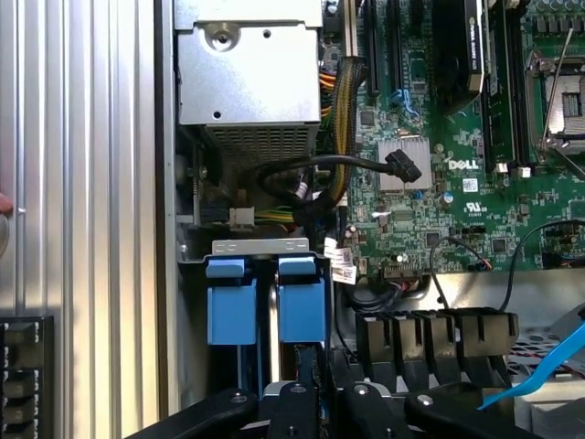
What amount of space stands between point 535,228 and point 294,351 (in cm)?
24.6

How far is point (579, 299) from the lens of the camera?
12.82 inches

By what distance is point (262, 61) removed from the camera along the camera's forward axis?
161 mm

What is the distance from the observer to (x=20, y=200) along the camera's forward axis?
12.64 inches

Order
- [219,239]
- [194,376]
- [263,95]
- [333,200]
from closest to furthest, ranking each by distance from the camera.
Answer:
[263,95]
[194,376]
[219,239]
[333,200]

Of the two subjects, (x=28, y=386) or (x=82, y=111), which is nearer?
(x=28, y=386)

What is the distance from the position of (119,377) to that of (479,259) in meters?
0.328

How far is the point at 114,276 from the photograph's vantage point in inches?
12.65

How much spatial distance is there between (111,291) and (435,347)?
0.888 feet

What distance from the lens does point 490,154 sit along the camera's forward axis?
12.14 inches

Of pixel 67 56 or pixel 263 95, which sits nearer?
pixel 263 95

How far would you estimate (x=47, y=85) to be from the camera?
32.8 centimetres

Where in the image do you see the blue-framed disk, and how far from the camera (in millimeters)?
[303, 310], 166 millimeters

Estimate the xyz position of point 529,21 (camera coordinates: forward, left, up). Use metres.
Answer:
(0.321, -0.215, 0.182)

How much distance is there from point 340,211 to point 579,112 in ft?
0.815

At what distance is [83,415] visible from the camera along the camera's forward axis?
1.023 feet

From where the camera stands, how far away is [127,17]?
33.4 centimetres

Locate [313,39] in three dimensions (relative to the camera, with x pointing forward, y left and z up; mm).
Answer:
(162, -10, 84)
